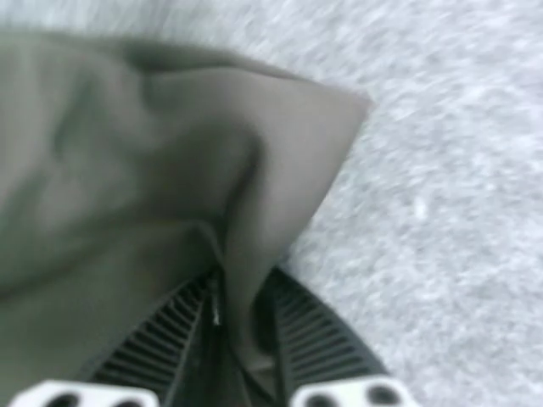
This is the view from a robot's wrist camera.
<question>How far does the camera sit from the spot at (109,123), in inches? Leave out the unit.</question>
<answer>5.2</answer>
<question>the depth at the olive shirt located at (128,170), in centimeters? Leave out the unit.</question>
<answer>12.9</answer>
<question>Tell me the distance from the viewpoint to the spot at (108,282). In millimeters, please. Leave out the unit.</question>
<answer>127</answer>
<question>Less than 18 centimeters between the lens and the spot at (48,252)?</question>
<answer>yes</answer>
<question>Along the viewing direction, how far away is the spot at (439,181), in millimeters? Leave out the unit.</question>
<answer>120</answer>
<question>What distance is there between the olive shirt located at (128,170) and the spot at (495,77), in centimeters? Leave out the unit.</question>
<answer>12.3</answer>
